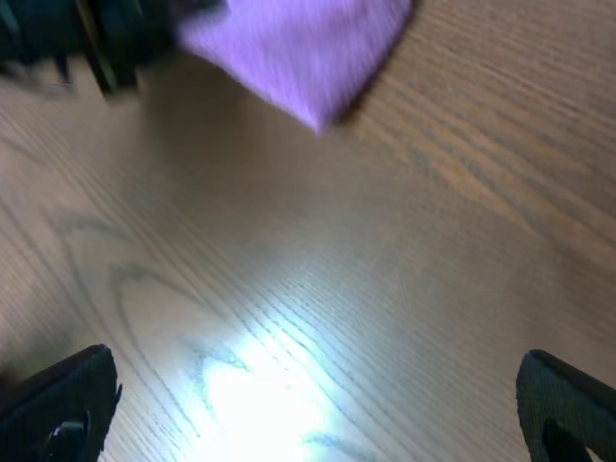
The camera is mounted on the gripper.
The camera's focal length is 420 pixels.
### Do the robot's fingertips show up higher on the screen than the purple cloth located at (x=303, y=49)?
No.

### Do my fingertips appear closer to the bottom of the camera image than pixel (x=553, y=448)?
No.

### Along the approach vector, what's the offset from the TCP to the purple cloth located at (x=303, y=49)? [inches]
Approximately 10.8in.

